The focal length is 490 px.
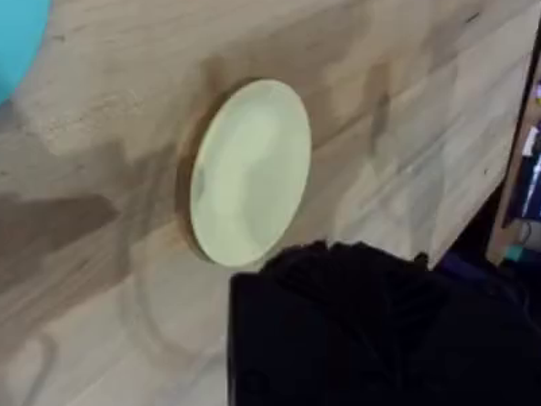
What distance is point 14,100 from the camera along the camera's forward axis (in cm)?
17.4

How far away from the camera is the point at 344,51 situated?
363 mm

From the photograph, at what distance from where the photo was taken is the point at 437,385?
0.430 feet

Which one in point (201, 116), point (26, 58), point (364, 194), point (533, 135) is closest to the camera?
point (26, 58)

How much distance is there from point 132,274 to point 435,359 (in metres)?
0.157

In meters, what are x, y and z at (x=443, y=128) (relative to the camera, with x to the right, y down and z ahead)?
(0.197, -0.085, 0.594)

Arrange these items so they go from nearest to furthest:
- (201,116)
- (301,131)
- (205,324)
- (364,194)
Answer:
(201,116)
(205,324)
(301,131)
(364,194)

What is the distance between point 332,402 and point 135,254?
0.490 feet

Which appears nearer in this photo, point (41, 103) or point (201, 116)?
point (41, 103)

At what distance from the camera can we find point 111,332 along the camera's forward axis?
0.243 metres

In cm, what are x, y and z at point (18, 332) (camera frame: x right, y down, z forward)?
(-10.7, 5.5, 19.8)

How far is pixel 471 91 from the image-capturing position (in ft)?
2.109

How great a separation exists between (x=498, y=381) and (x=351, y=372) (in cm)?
3.8

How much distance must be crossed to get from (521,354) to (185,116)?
6.96 inches

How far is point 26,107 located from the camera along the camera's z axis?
0.584 feet

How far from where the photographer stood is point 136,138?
0.226m

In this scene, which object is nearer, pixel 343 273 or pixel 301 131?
pixel 343 273

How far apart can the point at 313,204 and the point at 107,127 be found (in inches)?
8.16

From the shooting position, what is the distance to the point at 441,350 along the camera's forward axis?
5.59 inches

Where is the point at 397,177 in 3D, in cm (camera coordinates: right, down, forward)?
(12.7, -2.6, 51.7)

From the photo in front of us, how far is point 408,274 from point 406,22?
0.322 meters

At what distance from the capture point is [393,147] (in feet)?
1.600

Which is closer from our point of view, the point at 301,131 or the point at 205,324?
the point at 205,324
